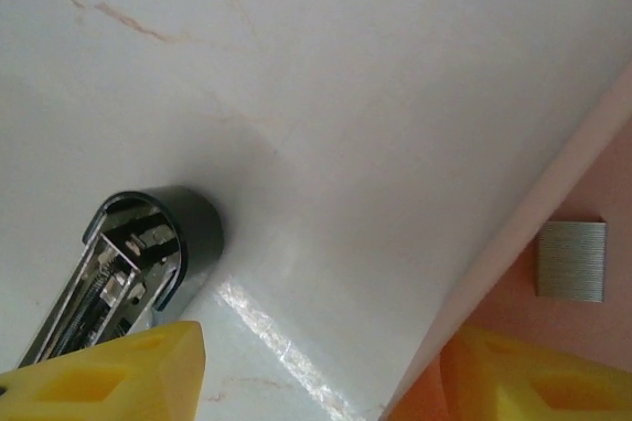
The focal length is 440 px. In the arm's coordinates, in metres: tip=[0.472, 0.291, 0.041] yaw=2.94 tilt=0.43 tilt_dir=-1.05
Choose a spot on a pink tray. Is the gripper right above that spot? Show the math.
Pink tray: pixel (627, 187)
Going straight down, the gripper lands at: (346, 303)
Offset right in the picture ≈ 0.059 m
Offset up in the picture ≈ 0.035 m
Picture right, in the arm's axes = (cos(yaw), sin(yaw)) = (cos(2.94), sin(2.94)) = (-0.980, 0.200)
Picture up, in the arm's axes = (-sin(yaw), cos(yaw)) = (-0.200, -0.980)
Move = offset right × picture right + offset up × picture up = 0.059 × (-0.980, 0.200) + 0.035 × (-0.200, -0.980) = (-0.065, -0.023) m
Goal = tip + move = (0.472, 0.291) + (-0.065, -0.023) = (0.407, 0.268) m
Distance to move = √((-0.065)² + (-0.023)²) = 0.069 m
Lined up (within 0.02 m)? 0.069 ≥ 0.02, so no
